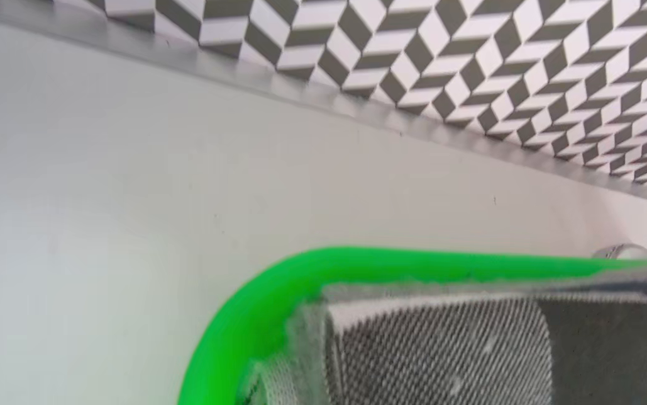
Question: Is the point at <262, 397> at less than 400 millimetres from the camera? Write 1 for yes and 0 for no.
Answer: 1

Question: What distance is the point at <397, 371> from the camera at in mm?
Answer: Roughly 120 millimetres from the viewpoint.

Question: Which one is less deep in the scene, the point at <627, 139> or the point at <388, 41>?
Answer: Should be the point at <388, 41>.

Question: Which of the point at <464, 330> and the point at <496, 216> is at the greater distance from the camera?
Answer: Looks like the point at <496, 216>.

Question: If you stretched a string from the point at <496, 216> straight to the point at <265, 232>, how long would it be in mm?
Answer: Somewhere around 227 millimetres.

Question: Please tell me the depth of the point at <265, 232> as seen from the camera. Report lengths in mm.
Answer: Close to 296 millimetres.

